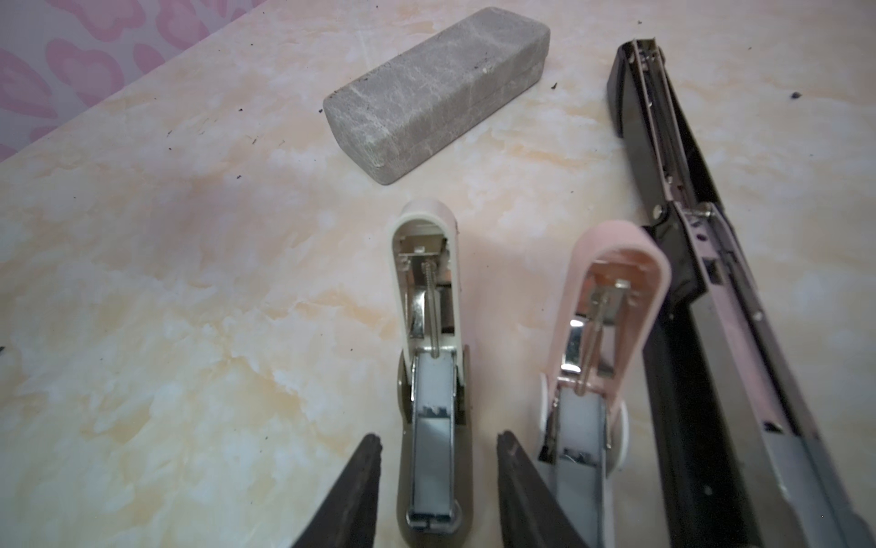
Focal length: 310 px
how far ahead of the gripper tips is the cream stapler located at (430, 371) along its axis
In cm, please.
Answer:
3
